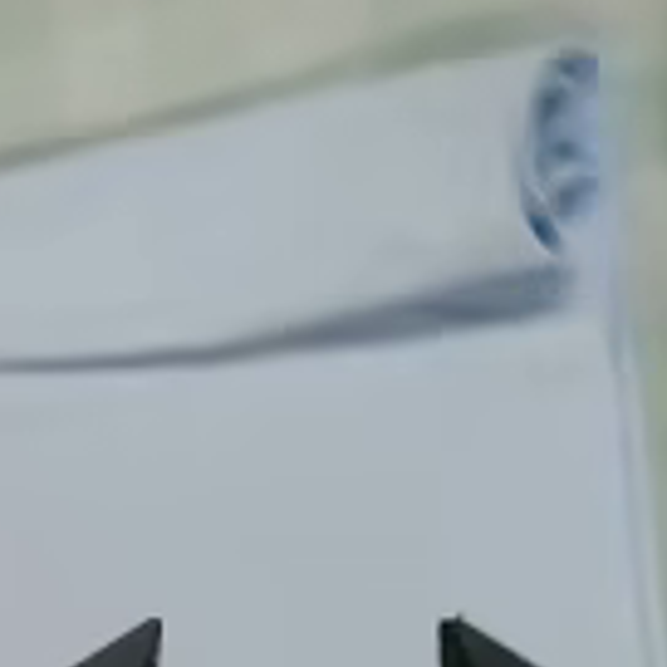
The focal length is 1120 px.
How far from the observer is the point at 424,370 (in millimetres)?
316

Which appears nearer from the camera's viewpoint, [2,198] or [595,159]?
[595,159]

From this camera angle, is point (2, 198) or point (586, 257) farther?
point (2, 198)

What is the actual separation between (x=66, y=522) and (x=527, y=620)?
18.2 cm

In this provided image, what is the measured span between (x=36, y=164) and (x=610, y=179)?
0.20 meters

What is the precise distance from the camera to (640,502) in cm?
28.8

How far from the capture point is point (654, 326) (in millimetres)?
279

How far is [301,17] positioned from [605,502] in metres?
0.15

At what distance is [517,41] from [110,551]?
22.6cm

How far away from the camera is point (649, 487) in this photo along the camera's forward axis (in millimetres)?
286

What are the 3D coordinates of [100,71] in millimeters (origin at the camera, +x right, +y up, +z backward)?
(-74, 83, -362)

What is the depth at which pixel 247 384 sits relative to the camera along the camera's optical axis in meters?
0.35

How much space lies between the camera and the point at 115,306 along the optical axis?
377 mm

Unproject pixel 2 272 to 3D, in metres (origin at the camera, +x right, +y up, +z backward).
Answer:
(-0.119, 0.022, -0.404)

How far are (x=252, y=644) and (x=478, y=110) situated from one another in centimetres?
18.8

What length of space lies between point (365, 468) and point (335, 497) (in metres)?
0.02

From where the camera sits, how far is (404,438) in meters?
0.32

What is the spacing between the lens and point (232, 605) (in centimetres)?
37.1

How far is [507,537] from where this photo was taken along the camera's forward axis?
31.1 centimetres

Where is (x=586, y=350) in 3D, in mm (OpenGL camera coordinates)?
(64, -5, -289)
